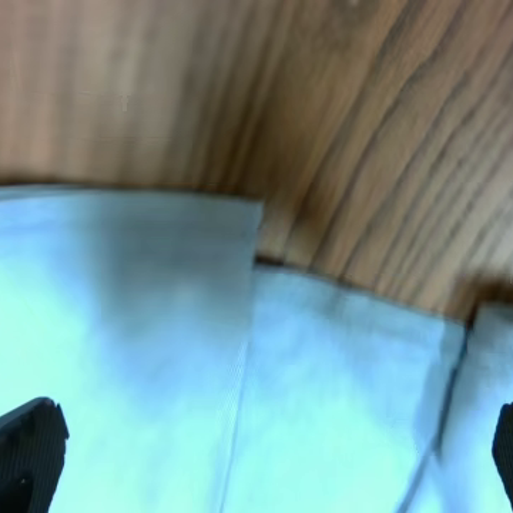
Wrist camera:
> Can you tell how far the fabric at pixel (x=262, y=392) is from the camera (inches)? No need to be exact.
6 in.
